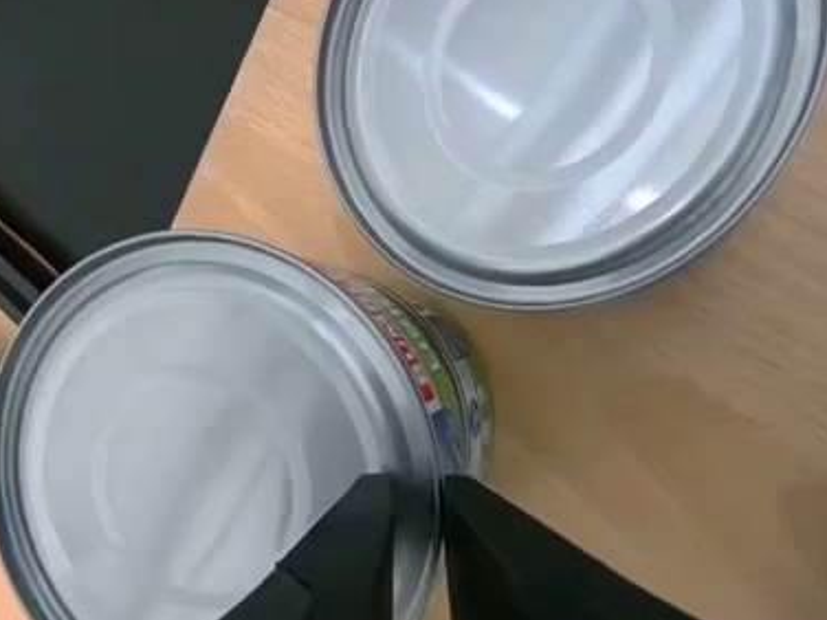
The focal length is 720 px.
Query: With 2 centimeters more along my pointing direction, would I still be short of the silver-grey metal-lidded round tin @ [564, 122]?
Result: yes
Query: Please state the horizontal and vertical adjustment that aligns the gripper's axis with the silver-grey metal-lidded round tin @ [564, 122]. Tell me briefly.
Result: Roughly 2.8 centimeters right and 5.7 centimeters up.
